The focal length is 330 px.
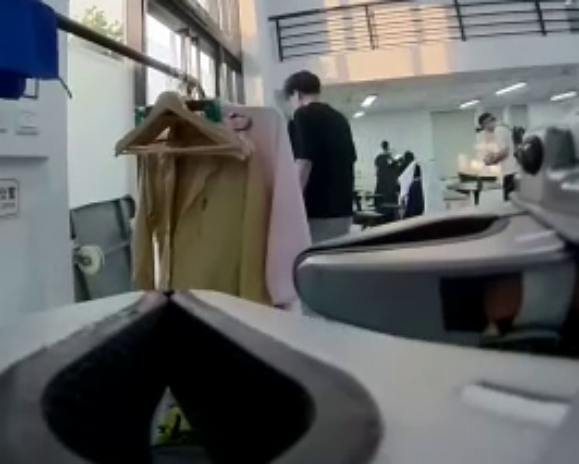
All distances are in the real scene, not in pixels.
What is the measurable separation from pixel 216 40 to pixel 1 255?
3070 mm

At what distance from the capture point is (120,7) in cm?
156.7

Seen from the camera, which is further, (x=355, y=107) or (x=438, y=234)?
(x=355, y=107)

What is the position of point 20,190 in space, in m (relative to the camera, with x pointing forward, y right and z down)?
(0.737, -0.759, -0.079)

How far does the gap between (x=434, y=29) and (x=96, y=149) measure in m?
5.219

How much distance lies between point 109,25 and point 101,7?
126mm

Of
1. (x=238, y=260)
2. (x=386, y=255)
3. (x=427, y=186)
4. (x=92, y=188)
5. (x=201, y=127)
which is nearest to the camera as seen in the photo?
(x=386, y=255)

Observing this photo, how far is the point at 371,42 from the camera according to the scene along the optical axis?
465.2 cm

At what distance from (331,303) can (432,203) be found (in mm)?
3100

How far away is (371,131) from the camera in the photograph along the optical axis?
17.927 ft

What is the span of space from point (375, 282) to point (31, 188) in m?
1.018

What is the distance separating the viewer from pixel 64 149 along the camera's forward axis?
33.88 inches

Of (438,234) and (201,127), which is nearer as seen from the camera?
(438,234)

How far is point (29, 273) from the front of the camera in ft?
2.689

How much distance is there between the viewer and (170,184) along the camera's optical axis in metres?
0.939

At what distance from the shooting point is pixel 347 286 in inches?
5.45

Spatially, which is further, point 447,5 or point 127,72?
point 447,5

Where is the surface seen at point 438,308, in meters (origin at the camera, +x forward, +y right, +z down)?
(0.125, 0.053, 0.028)

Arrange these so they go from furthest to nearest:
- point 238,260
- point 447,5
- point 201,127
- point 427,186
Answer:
1. point 447,5
2. point 427,186
3. point 238,260
4. point 201,127

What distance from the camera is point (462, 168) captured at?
5412 mm

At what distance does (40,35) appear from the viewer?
0.971ft

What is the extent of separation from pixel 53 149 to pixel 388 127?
17.631 feet

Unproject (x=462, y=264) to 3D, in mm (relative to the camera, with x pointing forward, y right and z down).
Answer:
(116, 58, 13)
